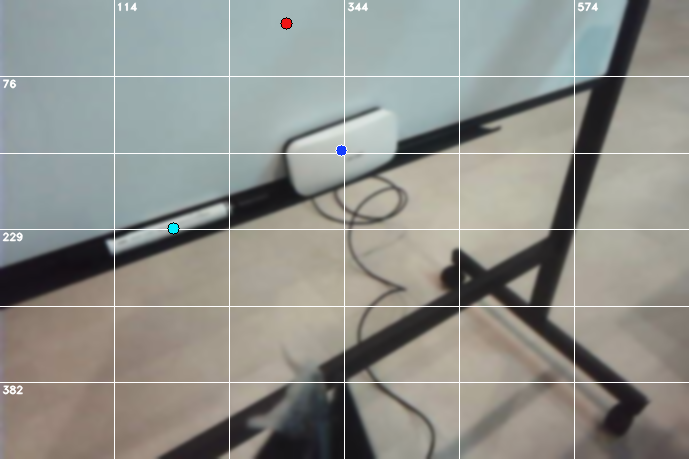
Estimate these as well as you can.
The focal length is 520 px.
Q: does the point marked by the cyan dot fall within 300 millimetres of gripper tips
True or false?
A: False
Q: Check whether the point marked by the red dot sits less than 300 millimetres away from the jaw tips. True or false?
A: False
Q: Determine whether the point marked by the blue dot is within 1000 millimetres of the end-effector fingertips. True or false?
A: True
